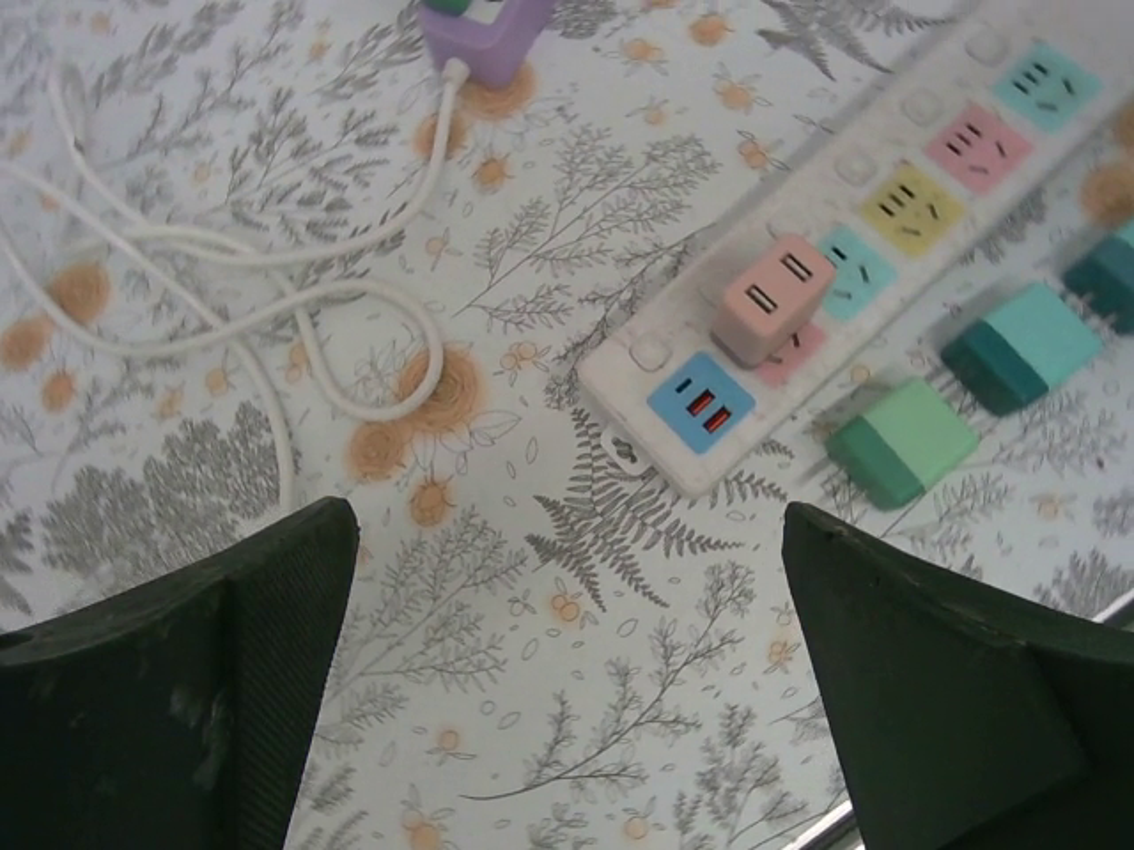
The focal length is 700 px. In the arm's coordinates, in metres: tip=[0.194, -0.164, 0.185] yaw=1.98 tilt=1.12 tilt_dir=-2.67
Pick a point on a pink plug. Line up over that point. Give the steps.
Pink plug: pixel (769, 301)
Where the gripper would land: (616, 560)
Offset right in the image ≈ 0.063 m
Offset up in the image ≈ 0.089 m
Image right, in the arm's axes = (cos(yaw), sin(yaw)) = (cos(1.98), sin(1.98)) = (-0.398, 0.917)
Image up, in the arm's axes = (-sin(yaw), cos(yaw)) = (-0.917, -0.398)
Move = offset right × image right + offset up × image up = 0.063 × (-0.398, 0.917) + 0.089 × (-0.917, -0.398) = (-0.107, 0.022) m
New position = tip + move = (0.194, -0.164) + (-0.107, 0.022) = (0.087, -0.142) m
Distance to move = √((-0.107)² + 0.022²) = 0.109 m
Lined up to begin with (within 0.02 m)? 0.109 ≥ 0.02, so no
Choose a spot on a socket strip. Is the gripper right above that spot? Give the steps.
Socket strip: pixel (959, 75)
Where the gripper would land: (616, 560)
Offset right in the image ≈ 0.160 m
Offset up in the image ≈ 0.214 m
Image right, in the arm's axes = (cos(yaw), sin(yaw)) = (cos(1.98), sin(1.98)) = (-0.398, 0.917)
Image up, in the arm's axes = (-sin(yaw), cos(yaw)) = (-0.917, -0.398)
Move = offset right × image right + offset up × image up = 0.160 × (-0.398, 0.917) + 0.214 × (-0.917, -0.398) = (-0.260, 0.062) m
New position = tip + move = (0.194, -0.164) + (-0.260, 0.062) = (-0.066, -0.102) m
Distance to move = √((-0.260)² + 0.062²) = 0.267 m
Lined up (within 0.02 m)? 0.267 ≥ 0.02, so no
